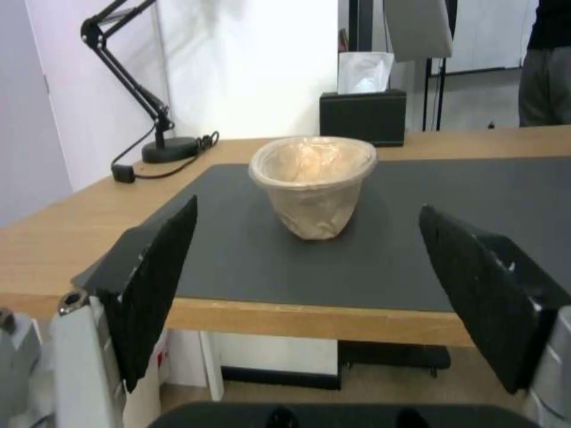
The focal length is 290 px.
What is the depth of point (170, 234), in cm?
10.1
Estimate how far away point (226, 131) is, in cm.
90.9
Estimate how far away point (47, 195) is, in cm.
92.5
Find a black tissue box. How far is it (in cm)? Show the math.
Location: (372, 117)
Edge pixels: (319, 118), (404, 118)
Apparent size = 404 − 319 = 85 px
True size ≈ 19.4 cm
Depth = focal length × true size / apparent size = 290 × 19.4 / 85 = 66.2 cm
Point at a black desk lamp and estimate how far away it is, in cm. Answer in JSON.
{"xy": [163, 150], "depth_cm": 71.1}
